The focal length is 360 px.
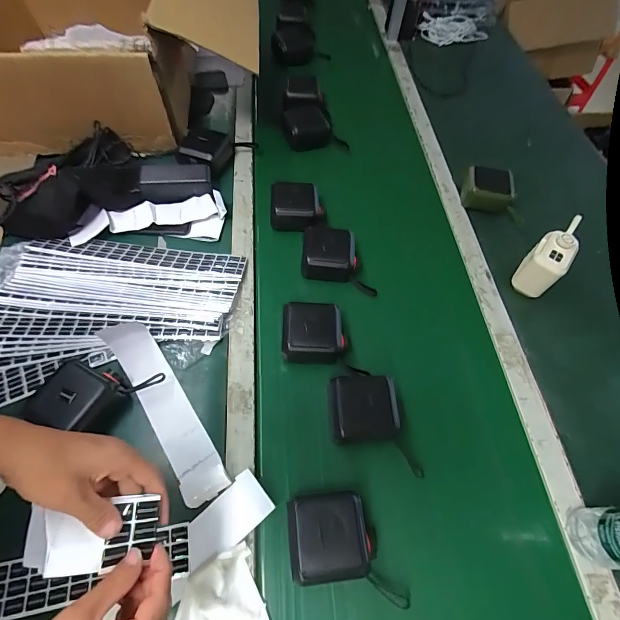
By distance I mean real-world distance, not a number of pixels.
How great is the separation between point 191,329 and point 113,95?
443mm

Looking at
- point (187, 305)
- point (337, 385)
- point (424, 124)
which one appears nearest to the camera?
point (337, 385)

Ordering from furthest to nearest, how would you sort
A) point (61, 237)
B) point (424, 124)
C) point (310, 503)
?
point (424, 124) → point (61, 237) → point (310, 503)

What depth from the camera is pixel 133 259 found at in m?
0.619

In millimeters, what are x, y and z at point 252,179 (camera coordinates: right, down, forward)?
(-122, -278, 770)

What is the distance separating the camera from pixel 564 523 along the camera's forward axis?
47.9cm

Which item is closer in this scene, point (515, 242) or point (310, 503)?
point (310, 503)

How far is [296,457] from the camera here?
1.854 feet

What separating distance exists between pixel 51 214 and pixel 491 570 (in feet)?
2.896

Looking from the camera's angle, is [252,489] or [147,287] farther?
[147,287]

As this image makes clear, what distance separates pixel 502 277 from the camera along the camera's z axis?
67.8 centimetres

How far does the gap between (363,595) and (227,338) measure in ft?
1.404

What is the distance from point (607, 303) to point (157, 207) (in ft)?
2.748

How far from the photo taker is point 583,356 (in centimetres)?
60.2

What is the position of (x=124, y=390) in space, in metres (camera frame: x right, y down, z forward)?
(-0.254, 0.111, 0.497)

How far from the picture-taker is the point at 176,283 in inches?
23.83

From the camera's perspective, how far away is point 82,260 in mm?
609

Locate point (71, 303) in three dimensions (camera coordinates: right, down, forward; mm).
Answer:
(-381, -11, 578)

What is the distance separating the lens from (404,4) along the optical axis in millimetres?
1074

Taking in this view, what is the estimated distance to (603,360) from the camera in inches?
23.72

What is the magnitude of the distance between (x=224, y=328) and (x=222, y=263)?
12.7 cm

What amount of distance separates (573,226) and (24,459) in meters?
0.793

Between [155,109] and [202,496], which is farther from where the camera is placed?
[155,109]
